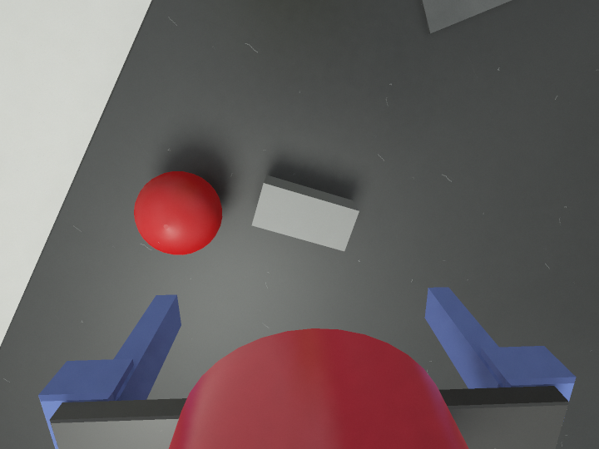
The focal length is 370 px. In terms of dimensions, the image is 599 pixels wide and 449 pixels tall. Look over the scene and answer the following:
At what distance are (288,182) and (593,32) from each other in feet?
0.747

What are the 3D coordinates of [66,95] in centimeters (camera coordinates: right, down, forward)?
(-65.3, -36.2, 102.6)

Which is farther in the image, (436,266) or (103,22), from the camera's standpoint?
(103,22)

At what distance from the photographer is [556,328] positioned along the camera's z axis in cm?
31.7

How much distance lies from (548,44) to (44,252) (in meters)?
0.396

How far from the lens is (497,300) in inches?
12.11

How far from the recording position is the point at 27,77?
101.1cm

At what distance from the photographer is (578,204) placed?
28.2cm

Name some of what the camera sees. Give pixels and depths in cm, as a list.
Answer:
- block (305, 213): 25.0 cm
- ball (178, 213): 22.2 cm

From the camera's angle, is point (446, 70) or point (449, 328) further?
point (446, 70)

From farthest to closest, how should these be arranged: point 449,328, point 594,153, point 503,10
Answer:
point 594,153 → point 503,10 → point 449,328

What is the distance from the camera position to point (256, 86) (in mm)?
252

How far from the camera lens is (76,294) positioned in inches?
11.79

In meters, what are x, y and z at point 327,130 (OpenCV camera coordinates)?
(0.020, -0.067, 0.262)

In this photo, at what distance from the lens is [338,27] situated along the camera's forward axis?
241mm

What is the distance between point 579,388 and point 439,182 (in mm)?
247

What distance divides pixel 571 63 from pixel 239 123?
231mm

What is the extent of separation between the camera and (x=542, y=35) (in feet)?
0.803
